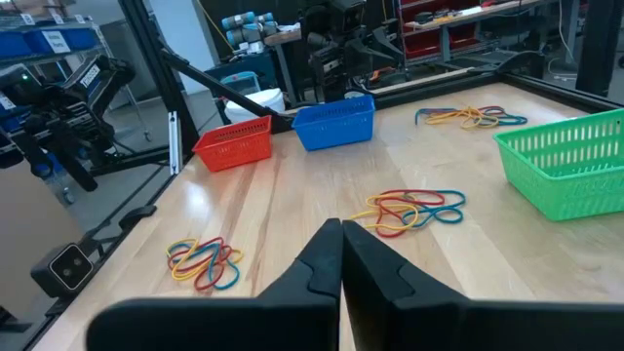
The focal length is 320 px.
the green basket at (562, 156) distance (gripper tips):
37.4 cm
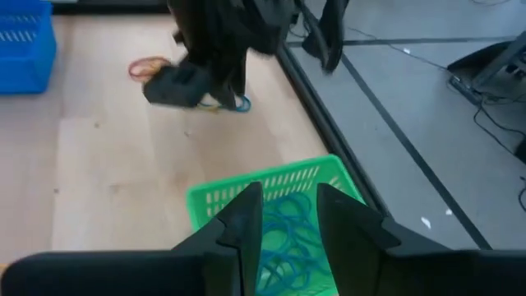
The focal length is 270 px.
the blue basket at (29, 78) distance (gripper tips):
33.5 cm
